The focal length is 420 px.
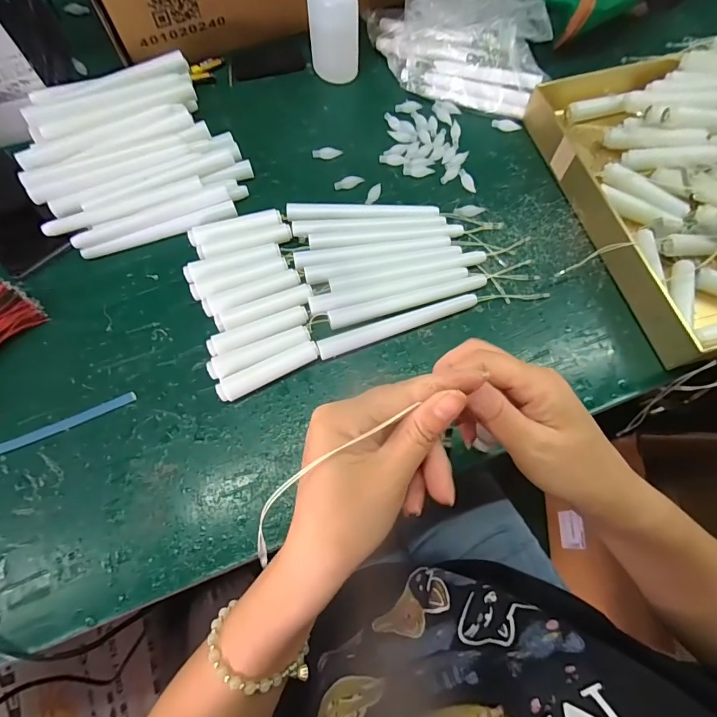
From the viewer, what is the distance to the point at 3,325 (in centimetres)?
36.1

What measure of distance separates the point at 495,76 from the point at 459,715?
21.59 inches

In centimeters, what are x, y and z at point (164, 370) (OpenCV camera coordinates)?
(-17.1, 1.0, 36.7)

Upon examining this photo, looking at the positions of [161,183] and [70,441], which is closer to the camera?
[70,441]

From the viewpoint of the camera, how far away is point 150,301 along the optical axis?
38.9cm

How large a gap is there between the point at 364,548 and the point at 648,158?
0.466m

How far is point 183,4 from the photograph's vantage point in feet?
1.419

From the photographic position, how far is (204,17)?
1.498 feet

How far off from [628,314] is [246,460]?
36.5 cm

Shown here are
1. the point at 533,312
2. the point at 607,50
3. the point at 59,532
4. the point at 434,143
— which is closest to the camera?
the point at 59,532

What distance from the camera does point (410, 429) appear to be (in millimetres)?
196

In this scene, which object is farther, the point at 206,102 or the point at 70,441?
the point at 206,102

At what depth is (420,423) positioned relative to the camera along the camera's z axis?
0.195m

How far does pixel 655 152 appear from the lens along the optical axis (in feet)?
1.378

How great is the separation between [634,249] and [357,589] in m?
0.469

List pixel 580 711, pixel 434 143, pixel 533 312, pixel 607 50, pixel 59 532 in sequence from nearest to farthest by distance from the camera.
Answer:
pixel 580 711, pixel 59 532, pixel 533 312, pixel 434 143, pixel 607 50

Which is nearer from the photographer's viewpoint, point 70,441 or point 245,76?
point 70,441

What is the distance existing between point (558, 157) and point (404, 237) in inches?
7.17

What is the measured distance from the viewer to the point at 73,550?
0.317 meters

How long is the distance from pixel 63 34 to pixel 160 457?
1.739ft

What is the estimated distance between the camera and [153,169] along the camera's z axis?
0.407m

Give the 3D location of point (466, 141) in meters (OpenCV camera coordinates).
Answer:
(0.116, -0.234, 0.451)

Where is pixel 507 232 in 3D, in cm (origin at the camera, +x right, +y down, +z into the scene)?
(14.9, -12.6, 41.6)
